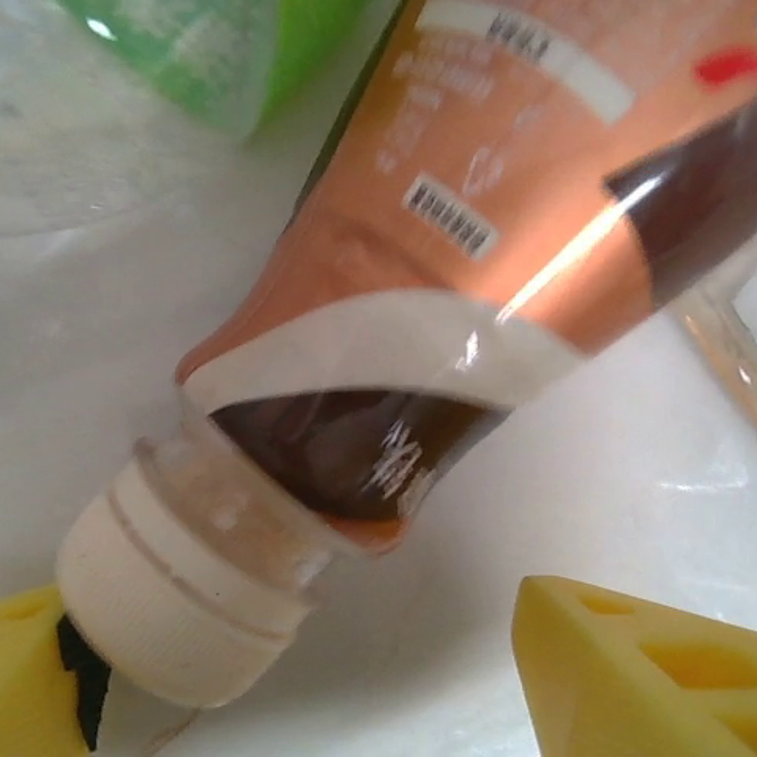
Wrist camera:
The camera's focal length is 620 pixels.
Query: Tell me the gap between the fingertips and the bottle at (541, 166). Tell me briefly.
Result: My estimate: 7cm.
